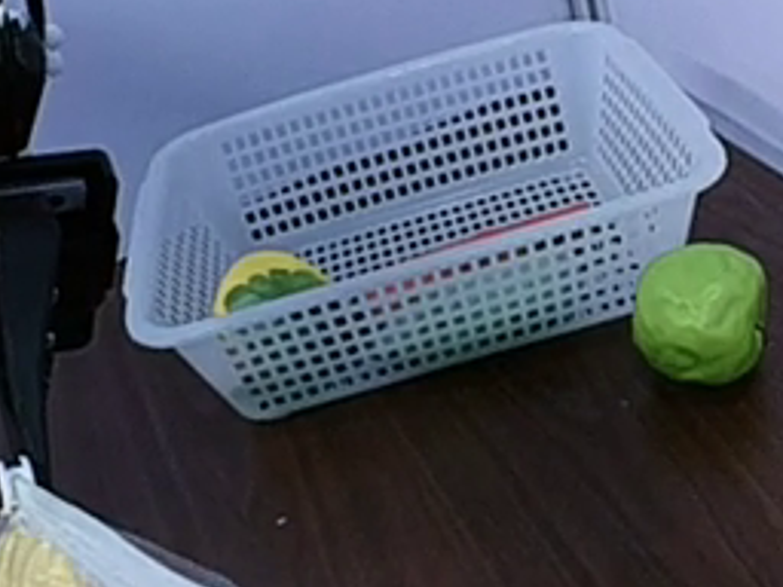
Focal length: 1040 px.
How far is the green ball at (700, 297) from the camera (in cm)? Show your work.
Actual size ~ 7.3 cm
Opposite edges: (700, 246), (700, 383)
Size in pixels = 383 - 246 = 137 px
Depth = focal length * actual size / size in pixels = 1040 * 7.3 / 137 = 55.4 cm
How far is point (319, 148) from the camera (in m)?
0.761
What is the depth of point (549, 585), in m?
0.483
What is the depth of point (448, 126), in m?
0.761
